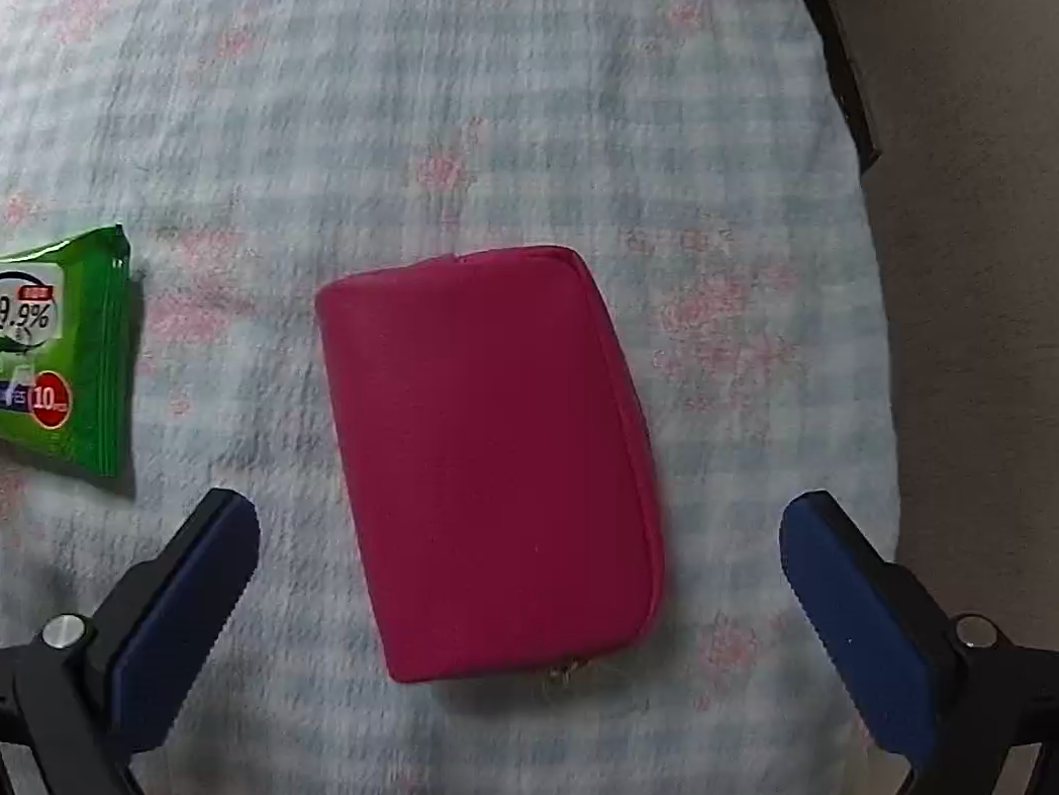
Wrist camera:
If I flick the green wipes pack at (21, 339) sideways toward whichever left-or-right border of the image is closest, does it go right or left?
left
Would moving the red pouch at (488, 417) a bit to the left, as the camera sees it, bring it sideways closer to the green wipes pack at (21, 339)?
yes
